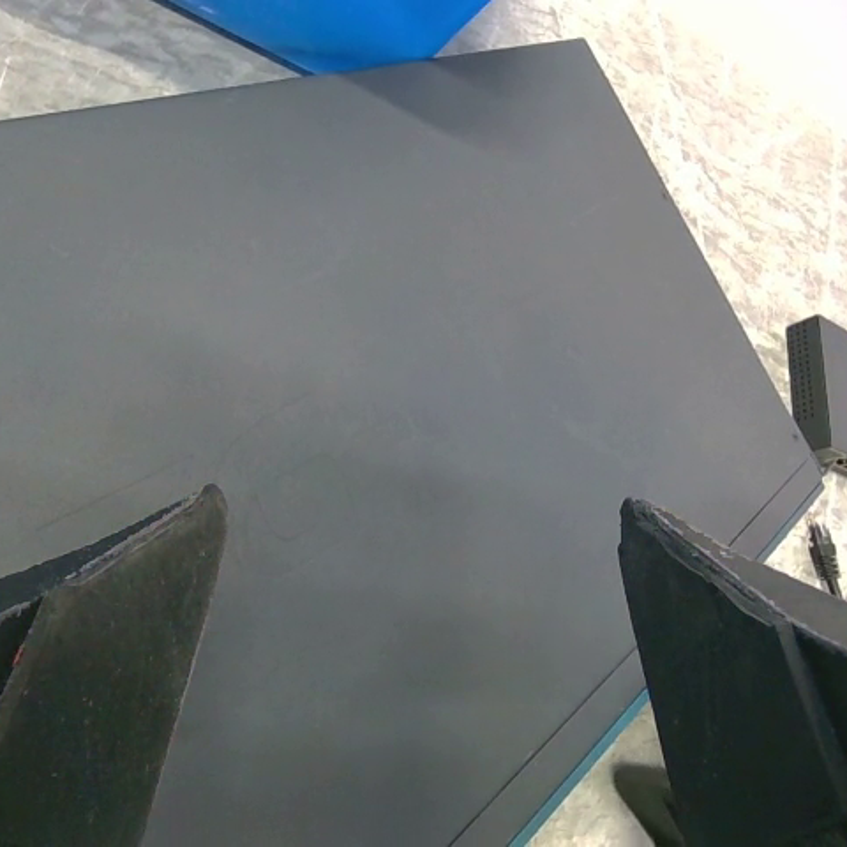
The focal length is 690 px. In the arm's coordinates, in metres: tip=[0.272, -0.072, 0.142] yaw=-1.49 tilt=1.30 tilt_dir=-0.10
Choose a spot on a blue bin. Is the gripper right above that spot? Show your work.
Blue bin: pixel (327, 36)
Spot straight below the gripper: (282, 565)
Offset right in the image ≈ -0.002 m
Offset up in the image ≈ 0.231 m
Image right, in the arm's axes = (cos(yaw), sin(yaw)) = (cos(-1.49), sin(-1.49)) = (0.081, -0.997)
Image up, in the arm's axes = (-sin(yaw), cos(yaw)) = (0.997, 0.081)
Move = offset right × image right + offset up × image up = -0.002 × (0.081, -0.997) + 0.231 × (0.997, 0.081) = (0.230, 0.021) m
New position = tip + move = (0.272, -0.072) + (0.230, 0.021) = (0.502, -0.051) m
Length of the move = √(0.230² + 0.021²) = 0.231 m
Lined up (within 0.02 m)? 0.231 ≥ 0.02, so no
